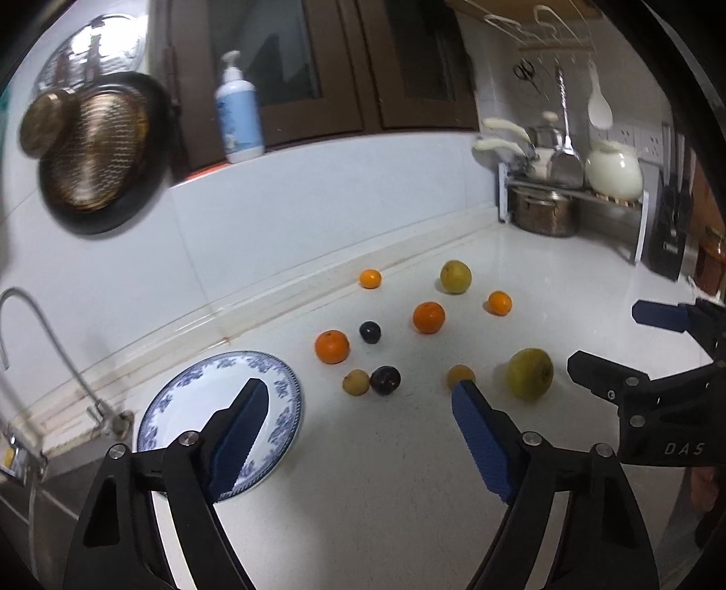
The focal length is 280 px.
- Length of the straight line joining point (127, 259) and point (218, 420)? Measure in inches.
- 14.2 inches
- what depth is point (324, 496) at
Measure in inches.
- 7.3 inches
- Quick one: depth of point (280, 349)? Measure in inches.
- 14.4 inches
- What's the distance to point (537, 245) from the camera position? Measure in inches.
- 20.4 inches
